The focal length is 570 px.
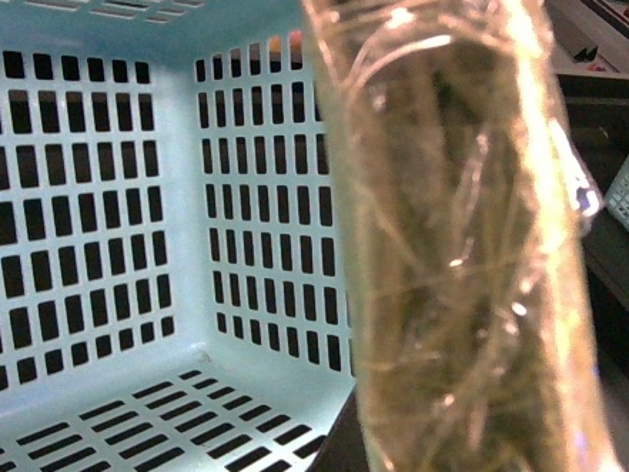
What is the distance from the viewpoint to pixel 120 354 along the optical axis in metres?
0.365

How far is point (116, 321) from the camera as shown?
361mm

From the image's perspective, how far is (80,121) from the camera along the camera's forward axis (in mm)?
329

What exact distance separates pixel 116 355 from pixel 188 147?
137 millimetres

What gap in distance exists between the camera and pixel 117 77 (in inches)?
13.34

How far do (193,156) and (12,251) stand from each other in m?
0.116

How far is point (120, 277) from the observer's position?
35.6 cm

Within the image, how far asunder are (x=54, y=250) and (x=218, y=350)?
0.119 m

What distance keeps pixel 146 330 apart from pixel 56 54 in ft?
0.559

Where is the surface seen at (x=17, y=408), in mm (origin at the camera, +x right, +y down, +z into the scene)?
(-162, 95, 327)

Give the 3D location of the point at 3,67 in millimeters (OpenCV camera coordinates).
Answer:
(-155, -84, 298)

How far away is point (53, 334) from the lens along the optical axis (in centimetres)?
33.7

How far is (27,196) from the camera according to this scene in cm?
31.6

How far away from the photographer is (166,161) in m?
0.366

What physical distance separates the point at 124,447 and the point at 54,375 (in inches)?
2.68

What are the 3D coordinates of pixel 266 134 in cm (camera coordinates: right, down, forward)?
(-2.7, -5.7, 32.5)

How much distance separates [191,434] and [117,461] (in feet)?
0.123

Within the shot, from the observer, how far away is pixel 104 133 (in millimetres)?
338
